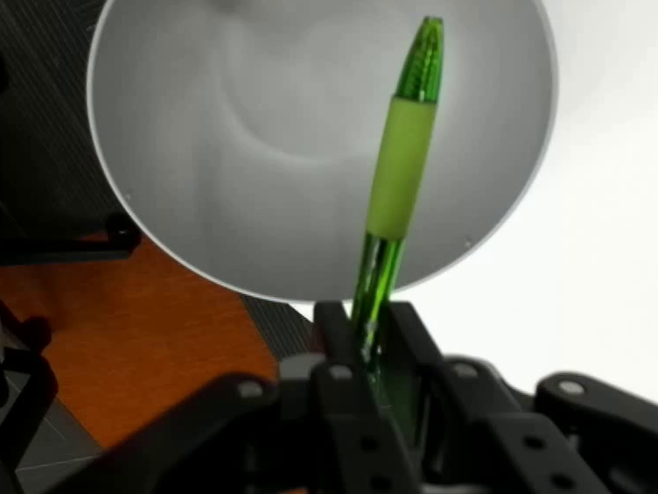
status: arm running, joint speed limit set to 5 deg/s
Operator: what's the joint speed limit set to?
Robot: 5 deg/s
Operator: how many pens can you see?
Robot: just one
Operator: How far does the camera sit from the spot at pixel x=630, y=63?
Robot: Roughly 296 millimetres.
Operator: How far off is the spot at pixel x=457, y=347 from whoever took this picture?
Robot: The depth is 403 millimetres.
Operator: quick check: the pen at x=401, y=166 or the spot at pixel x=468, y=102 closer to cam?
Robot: The pen at x=401, y=166, it seems.
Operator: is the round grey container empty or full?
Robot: the grey container looks empty.
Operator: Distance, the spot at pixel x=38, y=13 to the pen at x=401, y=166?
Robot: Somewhere around 1005 millimetres.
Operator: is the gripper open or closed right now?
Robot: closed, around a pen
